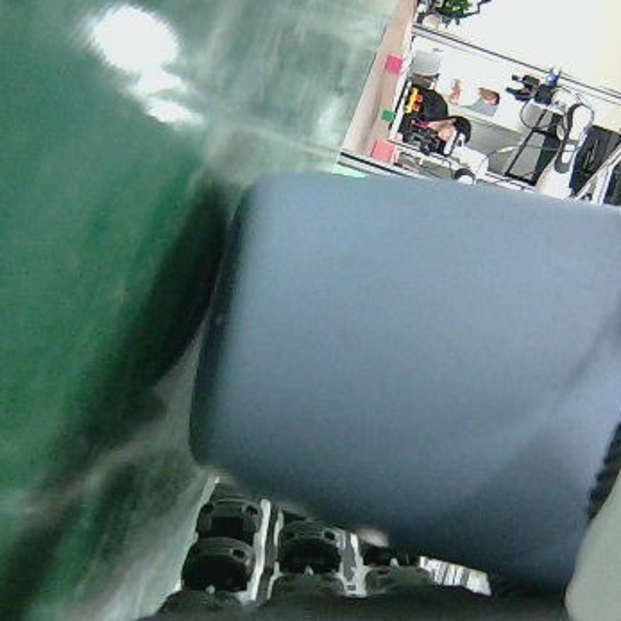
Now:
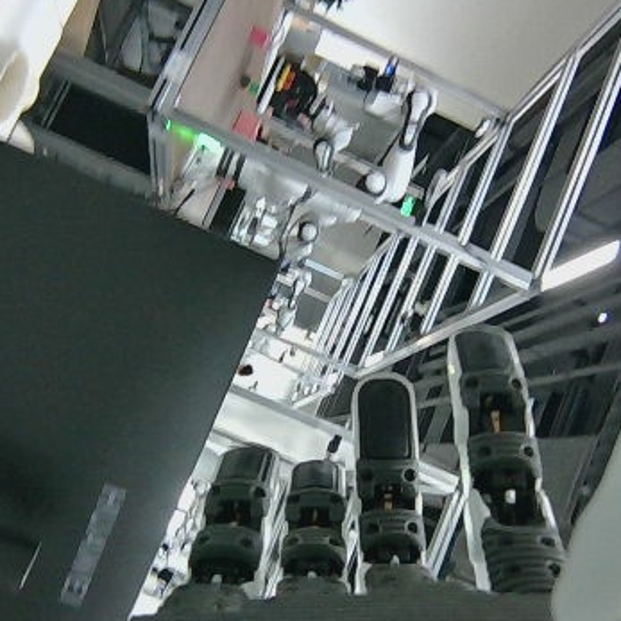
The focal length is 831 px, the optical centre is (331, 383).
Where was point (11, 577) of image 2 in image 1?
hidden
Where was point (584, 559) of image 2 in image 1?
on the gripper
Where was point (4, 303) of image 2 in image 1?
hidden
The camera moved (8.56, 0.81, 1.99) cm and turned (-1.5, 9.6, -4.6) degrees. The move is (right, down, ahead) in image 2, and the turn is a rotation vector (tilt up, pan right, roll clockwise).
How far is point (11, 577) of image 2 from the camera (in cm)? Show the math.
Same point in image 1: hidden, so can't triangulate
Estimated depth ≈ 57.0 cm
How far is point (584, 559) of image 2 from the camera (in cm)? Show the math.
Same point in image 1: it moves with the camera, so can't triangulate
Estimated depth ≈ 7.9 cm
